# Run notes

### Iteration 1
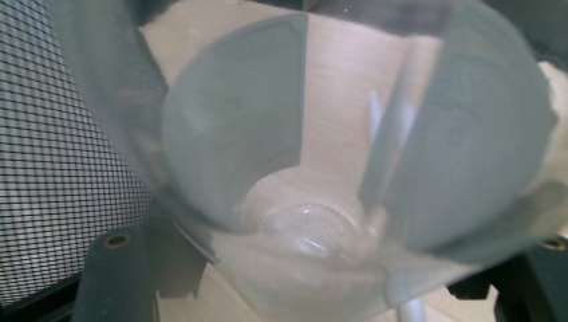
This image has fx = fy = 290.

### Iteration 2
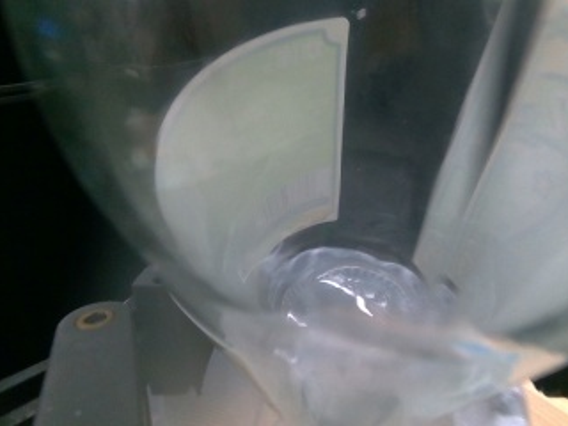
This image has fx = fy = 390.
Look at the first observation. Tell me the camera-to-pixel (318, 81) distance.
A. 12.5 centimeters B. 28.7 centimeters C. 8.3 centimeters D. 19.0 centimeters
B.
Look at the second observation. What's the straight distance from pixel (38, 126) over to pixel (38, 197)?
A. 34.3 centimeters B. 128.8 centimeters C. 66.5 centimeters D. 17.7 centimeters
D.
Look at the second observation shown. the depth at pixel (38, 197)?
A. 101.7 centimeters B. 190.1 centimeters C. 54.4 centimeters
A.
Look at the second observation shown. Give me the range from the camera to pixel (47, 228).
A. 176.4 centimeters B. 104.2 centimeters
B.
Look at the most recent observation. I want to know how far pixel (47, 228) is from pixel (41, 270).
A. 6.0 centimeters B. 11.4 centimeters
B.
